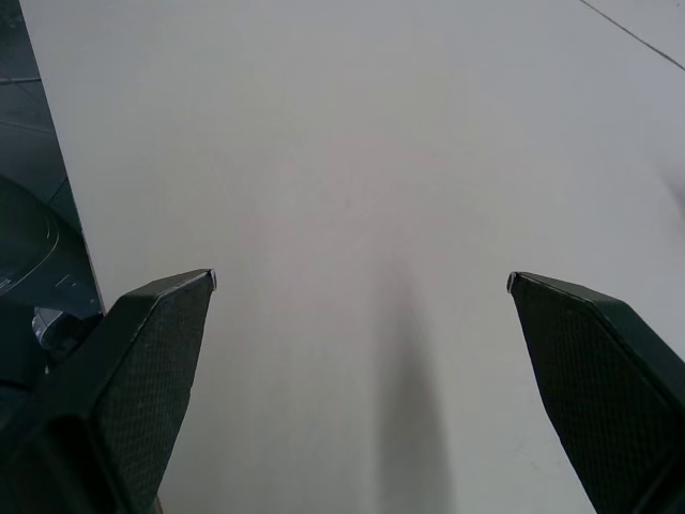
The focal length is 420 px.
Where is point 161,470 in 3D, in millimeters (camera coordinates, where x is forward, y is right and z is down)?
(70, -30, 36)

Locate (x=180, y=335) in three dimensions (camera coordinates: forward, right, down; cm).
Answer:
(8.0, -3.0, 1.5)

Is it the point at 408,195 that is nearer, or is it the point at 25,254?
the point at 408,195

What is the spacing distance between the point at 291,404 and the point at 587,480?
0.247 feet

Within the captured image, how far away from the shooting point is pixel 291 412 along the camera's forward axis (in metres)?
0.120

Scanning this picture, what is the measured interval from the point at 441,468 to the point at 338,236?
8.6 cm

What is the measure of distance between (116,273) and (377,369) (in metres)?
0.092

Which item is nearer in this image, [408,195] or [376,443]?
[376,443]

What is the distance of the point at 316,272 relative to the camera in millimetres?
151

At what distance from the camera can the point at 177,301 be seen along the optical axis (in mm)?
78

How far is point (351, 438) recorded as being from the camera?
0.120 metres

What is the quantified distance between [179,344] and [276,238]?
0.082 meters

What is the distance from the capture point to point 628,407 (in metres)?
0.061

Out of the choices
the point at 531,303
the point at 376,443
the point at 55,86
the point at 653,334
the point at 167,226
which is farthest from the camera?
the point at 55,86

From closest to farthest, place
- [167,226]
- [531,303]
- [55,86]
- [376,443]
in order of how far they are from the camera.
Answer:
[531,303], [376,443], [167,226], [55,86]

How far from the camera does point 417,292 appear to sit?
152 mm

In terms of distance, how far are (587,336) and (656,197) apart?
0.172 metres

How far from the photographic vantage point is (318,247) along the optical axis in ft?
0.518

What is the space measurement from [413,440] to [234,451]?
50mm

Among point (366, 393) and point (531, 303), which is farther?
point (366, 393)

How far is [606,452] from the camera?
6.5 centimetres

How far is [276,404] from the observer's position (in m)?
0.120

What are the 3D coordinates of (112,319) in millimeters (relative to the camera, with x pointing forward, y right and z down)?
(67, -36, 10)
